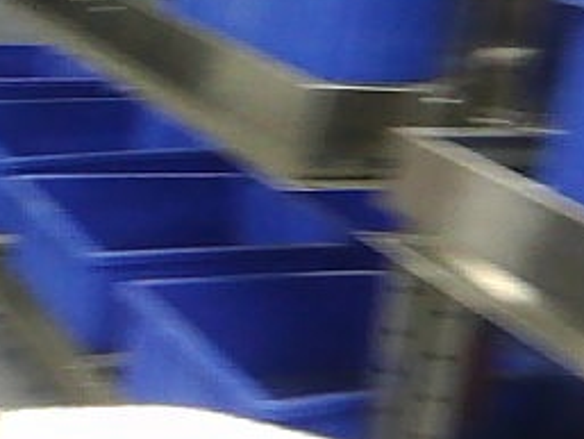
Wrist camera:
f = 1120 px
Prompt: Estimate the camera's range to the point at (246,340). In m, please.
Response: The camera sees the point at (246,340) at a depth of 1.62 metres.

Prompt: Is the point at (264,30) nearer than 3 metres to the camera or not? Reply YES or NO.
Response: YES

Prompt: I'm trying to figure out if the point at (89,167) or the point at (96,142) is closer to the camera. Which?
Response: Between the point at (89,167) and the point at (96,142), the lens is nearest to the point at (89,167).

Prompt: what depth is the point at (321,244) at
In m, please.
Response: The z-distance from the camera to the point at (321,244) is 1.80 metres.

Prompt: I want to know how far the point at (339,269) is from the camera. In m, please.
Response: From where the picture was taken, the point at (339,269) is about 1.78 metres away.

